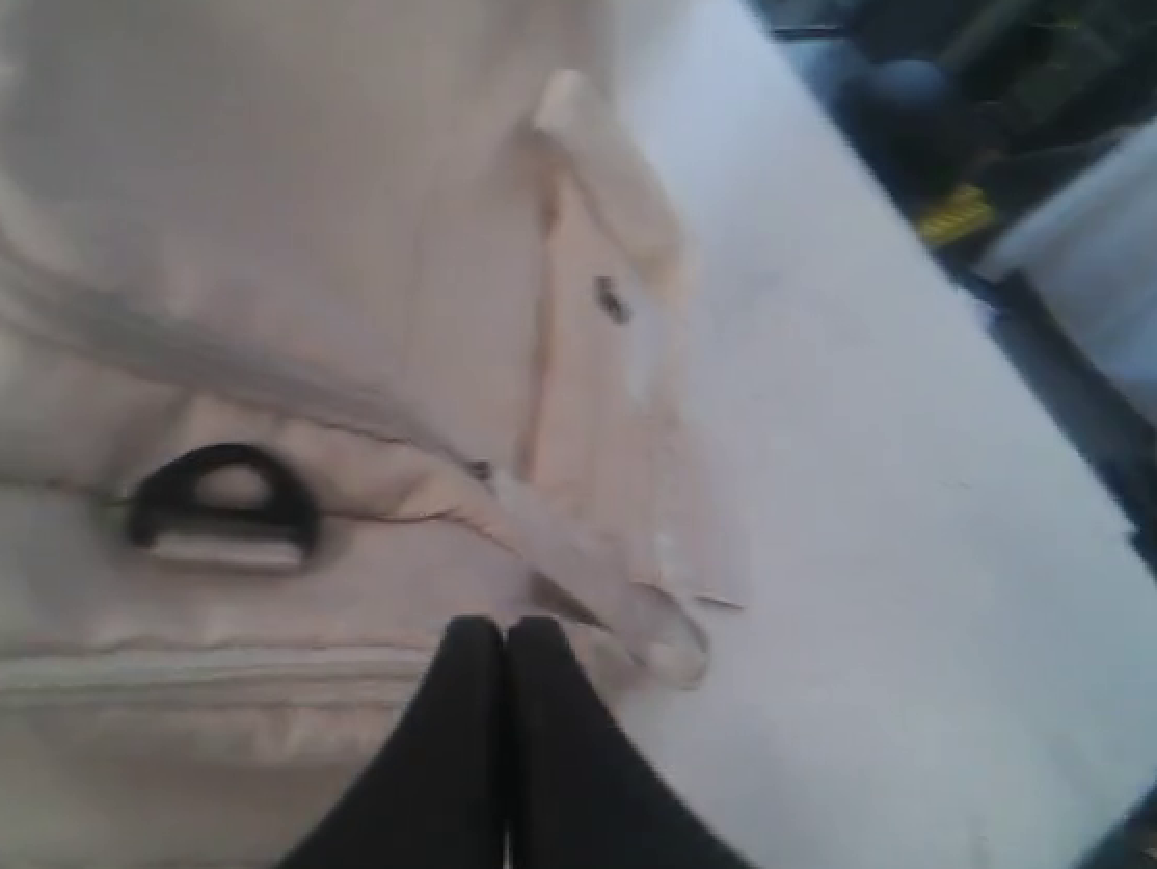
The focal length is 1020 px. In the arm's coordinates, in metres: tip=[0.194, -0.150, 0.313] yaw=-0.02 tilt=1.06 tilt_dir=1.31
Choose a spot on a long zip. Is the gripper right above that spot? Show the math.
Long zip: pixel (246, 373)
Spot straight below the gripper: below the picture
Error right in the picture ≈ -0.024 m
Error up in the picture ≈ 0.133 m
Picture right, in the arm's axes = (cos(yaw), sin(yaw)) = (cos(-0.02), sin(-0.02)) = (1.000, -0.020)
Picture up, in the arm's axes = (-sin(yaw), cos(yaw)) = (0.020, 1.000)
Move = error right × picture right + error up × picture up = -0.024 × (1.000, -0.020) + 0.133 × (0.020, 1.000) = (-0.021, 0.133) m
New position = tip + move = (0.194, -0.150) + (-0.021, 0.133) = (0.173, -0.017) m
Length of the move = √((-0.021)² + 0.133²) = 0.135 m
Lined up (within 0.02 m)? 0.135 ≥ 0.02, so no
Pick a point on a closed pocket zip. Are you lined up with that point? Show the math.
Closed pocket zip: pixel (142, 685)
Spot straight below the gripper: below the picture
Error right in the picture ≈ -0.031 m
Error up in the picture ≈ 0.054 m
Picture right, in the arm's axes = (cos(yaw), sin(yaw)) = (cos(-0.02), sin(-0.02)) = (1.000, -0.020)
Picture up, in the arm's axes = (-sin(yaw), cos(yaw)) = (0.020, 1.000)
Move = error right × picture right + error up × picture up = -0.031 × (1.000, -0.020) + 0.054 × (0.020, 1.000) = (-0.030, 0.055) m
New position = tip + move = (0.194, -0.150) + (-0.030, 0.055) = (0.164, -0.095) m
Length of the move = √((-0.030)² + 0.055²) = 0.063 m
Lined up (within 0.02 m)? 0.063 ≥ 0.02, so no
